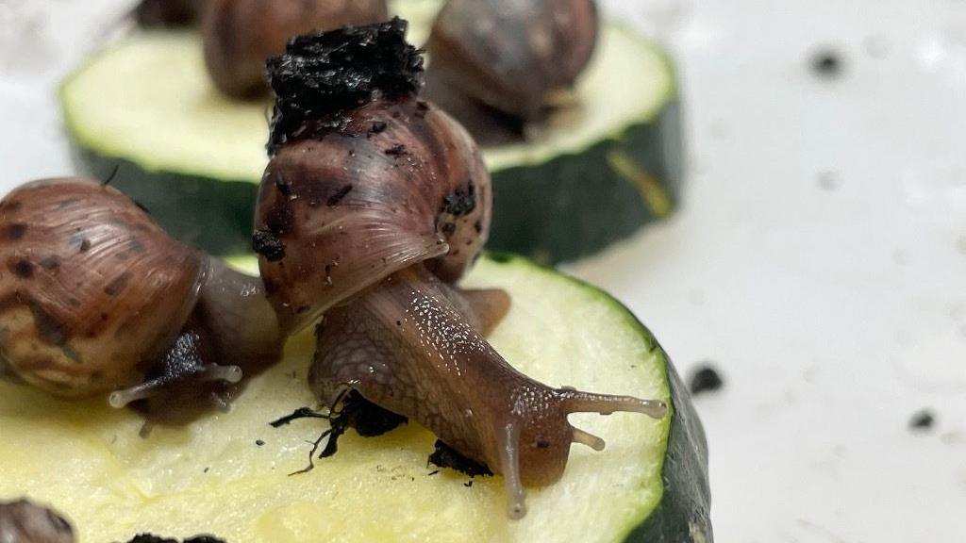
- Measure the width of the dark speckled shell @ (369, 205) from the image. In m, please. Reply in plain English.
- I'd say 0.018 m.
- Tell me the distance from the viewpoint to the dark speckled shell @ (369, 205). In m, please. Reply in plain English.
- Roughly 0.124 m from the viewpoint.
